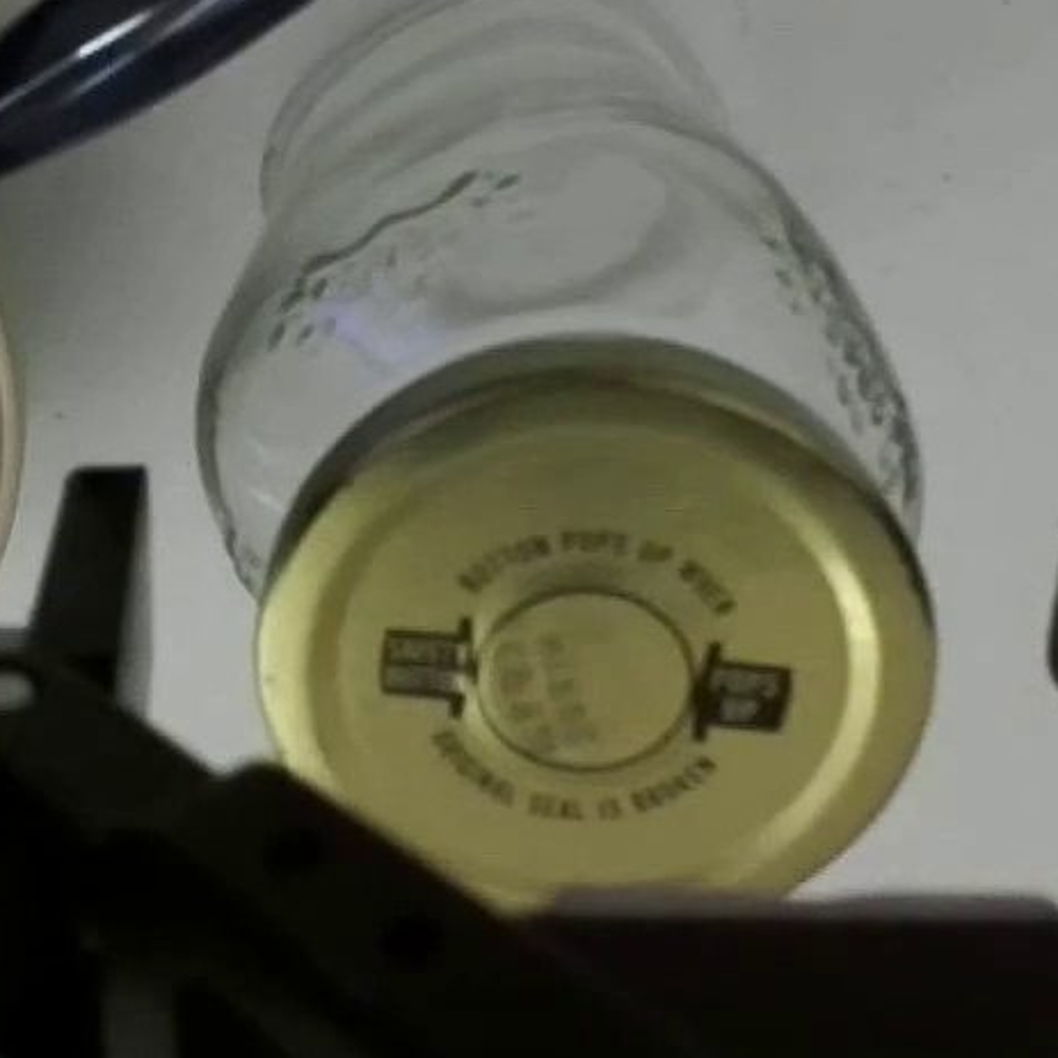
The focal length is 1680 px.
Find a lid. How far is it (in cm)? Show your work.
Pixel: (599, 650)
Opposite edges: (262, 636), (926, 605)
Apparent size = √((926 - 262)² + (636 - 605)²) = 665 px
Real size ≈ 6.2 cm
Depth = focal length × real size / apparent size = 1680 × 6.2 / 665 = 15.7 cm
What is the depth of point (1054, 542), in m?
0.343
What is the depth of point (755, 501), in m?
0.152
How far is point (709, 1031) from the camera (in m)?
0.086
